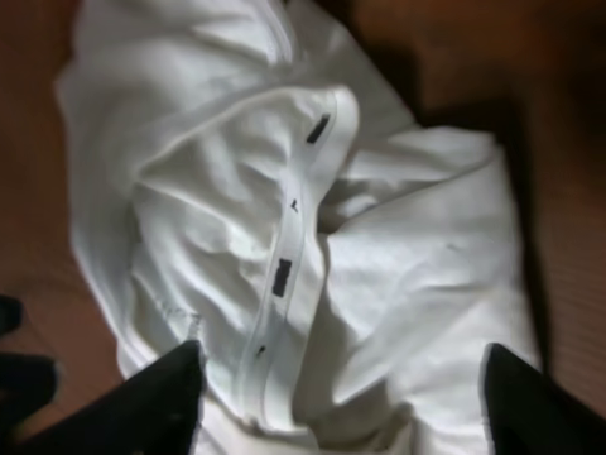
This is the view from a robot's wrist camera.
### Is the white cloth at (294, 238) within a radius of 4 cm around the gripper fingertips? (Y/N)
N

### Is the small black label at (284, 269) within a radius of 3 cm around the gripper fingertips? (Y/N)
N

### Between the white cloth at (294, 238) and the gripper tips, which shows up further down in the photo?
the gripper tips

